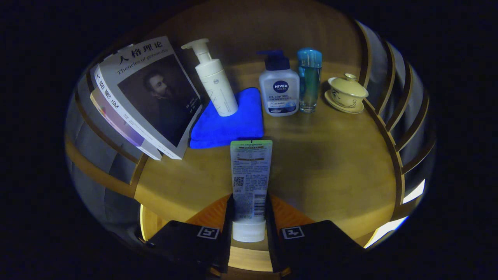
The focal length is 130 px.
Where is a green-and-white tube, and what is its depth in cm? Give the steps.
Position in the image: (250, 182)
Edges: (232, 191), (267, 191)
Apparent size = 267 - 232 = 35 px
Real size: about 3.5 cm
Distance = focal length * real size / apparent size = 130 * 3.5 / 35 = 13.0 cm
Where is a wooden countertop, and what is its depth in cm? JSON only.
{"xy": [330, 163], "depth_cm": 15.1}
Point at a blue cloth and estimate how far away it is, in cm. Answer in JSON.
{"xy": [229, 124], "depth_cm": 20.3}
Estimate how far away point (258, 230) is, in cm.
10.4
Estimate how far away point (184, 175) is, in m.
0.189
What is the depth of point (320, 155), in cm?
16.2
